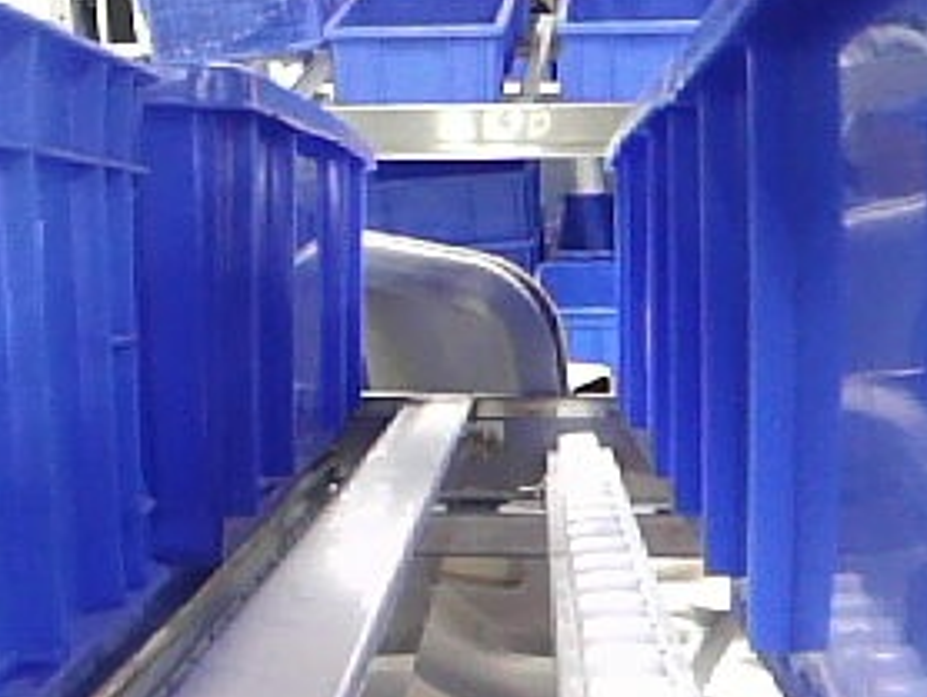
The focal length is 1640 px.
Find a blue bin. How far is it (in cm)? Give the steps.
Position in the image: (258, 175)
Edge pixels: (244, 516), (258, 80)
Apparent size = √((258 − 244)² + (516 − 80)²) = 436 px
Physical size ≈ 16.3 cm
Distance = focal length × physical size / apparent size = 1640 × 16.3 / 436 = 61.3 cm
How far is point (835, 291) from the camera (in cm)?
33.1
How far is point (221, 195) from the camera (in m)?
0.58
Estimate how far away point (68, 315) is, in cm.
43.4
